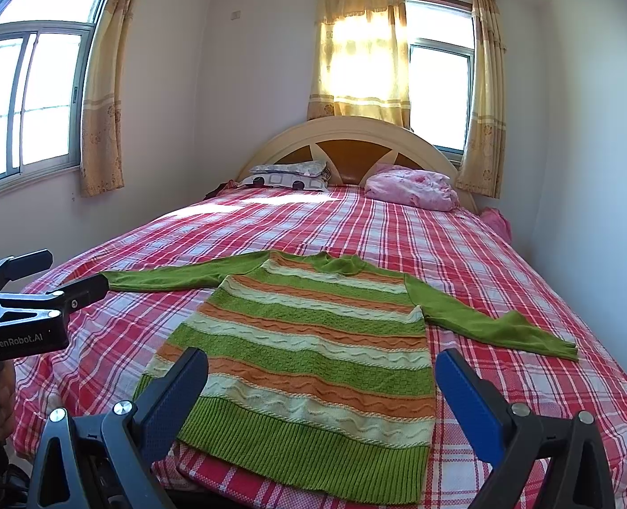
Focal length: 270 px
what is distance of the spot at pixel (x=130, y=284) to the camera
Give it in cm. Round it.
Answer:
52
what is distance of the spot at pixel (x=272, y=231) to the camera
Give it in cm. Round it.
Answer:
91
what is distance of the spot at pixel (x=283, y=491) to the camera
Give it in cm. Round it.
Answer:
19
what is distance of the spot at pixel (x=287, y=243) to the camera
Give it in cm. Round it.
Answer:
80
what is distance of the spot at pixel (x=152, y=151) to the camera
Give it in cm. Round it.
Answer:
177
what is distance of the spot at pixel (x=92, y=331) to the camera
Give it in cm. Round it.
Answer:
35
